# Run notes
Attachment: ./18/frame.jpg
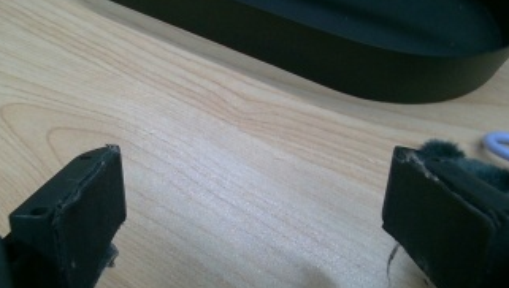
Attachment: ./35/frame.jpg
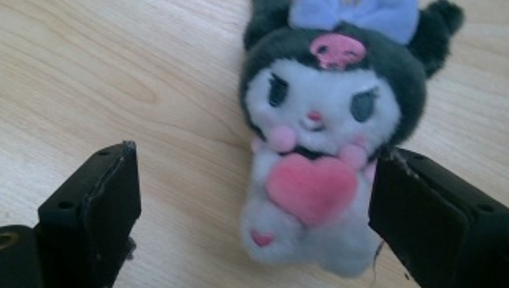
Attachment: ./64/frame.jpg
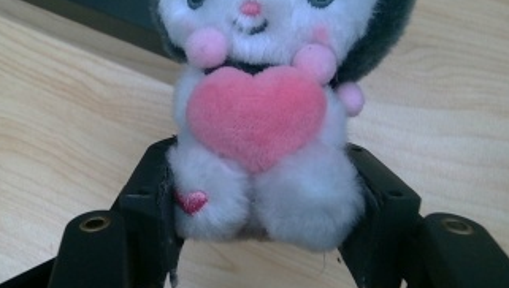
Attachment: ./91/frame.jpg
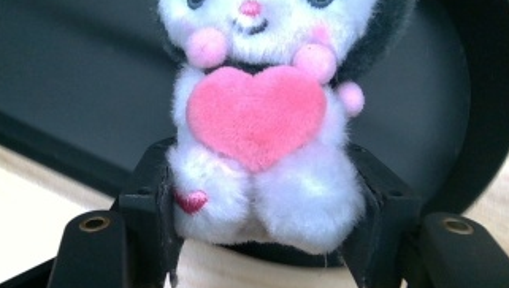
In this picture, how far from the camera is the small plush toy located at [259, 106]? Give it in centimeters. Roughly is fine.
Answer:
7
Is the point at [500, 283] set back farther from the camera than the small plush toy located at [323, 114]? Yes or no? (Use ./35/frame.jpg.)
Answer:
No
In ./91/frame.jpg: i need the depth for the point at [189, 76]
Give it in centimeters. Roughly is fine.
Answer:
8
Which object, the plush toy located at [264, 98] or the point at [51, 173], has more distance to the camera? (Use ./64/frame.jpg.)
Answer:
point at [51, 173]
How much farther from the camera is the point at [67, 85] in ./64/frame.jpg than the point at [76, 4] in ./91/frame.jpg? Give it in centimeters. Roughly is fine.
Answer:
3
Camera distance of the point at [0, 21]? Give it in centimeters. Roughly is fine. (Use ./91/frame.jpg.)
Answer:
16
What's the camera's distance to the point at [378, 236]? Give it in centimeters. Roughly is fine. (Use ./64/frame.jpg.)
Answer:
8
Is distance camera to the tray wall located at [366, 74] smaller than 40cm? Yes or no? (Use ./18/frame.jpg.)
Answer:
Yes
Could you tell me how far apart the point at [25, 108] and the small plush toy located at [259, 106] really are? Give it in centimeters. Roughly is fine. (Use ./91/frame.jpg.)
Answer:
14
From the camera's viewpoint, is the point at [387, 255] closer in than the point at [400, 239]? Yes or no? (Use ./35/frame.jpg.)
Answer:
No
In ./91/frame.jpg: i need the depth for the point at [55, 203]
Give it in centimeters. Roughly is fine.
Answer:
15
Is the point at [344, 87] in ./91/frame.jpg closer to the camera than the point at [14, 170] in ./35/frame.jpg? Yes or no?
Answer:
Yes
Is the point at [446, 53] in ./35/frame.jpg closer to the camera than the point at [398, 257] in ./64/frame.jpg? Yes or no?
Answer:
No
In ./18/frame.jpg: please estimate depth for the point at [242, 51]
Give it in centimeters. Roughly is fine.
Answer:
19
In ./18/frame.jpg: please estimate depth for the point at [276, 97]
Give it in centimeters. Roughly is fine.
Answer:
17
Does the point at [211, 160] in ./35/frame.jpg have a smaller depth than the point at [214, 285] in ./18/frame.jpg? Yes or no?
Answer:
No
